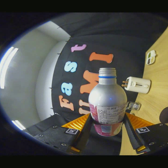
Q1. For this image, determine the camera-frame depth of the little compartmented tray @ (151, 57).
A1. 35.3 centimetres

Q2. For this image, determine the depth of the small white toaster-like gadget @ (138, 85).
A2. 41.9 centimetres

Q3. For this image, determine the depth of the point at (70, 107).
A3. 114.2 centimetres

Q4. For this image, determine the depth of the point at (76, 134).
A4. 6.8 centimetres

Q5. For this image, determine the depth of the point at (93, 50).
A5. 86.3 centimetres

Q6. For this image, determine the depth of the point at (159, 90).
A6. 24.8 centimetres

